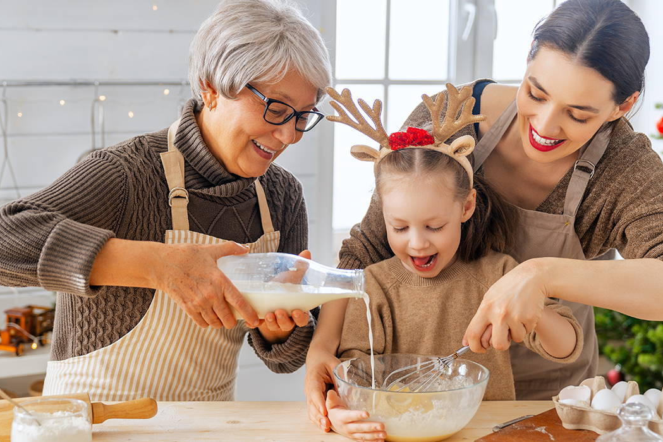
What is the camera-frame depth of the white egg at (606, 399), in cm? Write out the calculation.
Edges: (591, 402), (621, 402)
Physical size across the view ≈ 5.2 cm
Apparent size = 621 - 591 = 30 px
Focal length ≈ 680 px
Depth = focal length · physical size / apparent size = 680 · 5.2 / 30 = 117.9 cm
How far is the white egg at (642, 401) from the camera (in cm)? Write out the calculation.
Edges: (627, 399), (656, 412)
Physical size across the view ≈ 5.3 cm
Apparent size = √((656 - 627)² + (412 - 399)²) = 32 px
Depth = focal length · physical size / apparent size = 680 · 5.3 / 32 = 112.6 cm
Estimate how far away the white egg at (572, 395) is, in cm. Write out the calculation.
Edges: (560, 391), (591, 395)
Physical size across the view ≈ 5.6 cm
Apparent size = √((591 - 560)² + (395 - 391)²) = 31 px
Depth = focal length · physical size / apparent size = 680 · 5.6 / 31 = 122.8 cm
